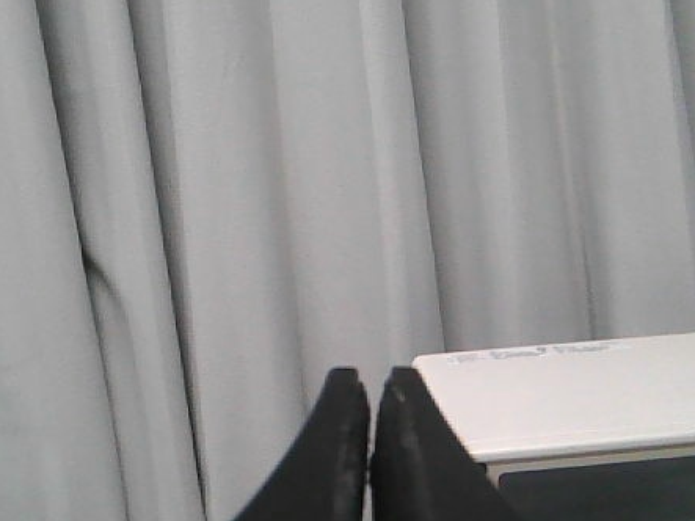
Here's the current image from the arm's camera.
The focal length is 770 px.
Which is at less depth: point (273, 96) or point (422, 433)?
Answer: point (422, 433)
What is the distance between the camera and point (639, 167)? Report lengths in centimetres.
Answer: ~73.6 cm
I want to know how far point (68, 350) is from the camera. Report lengths in centimetres.
Answer: ~75.1 cm
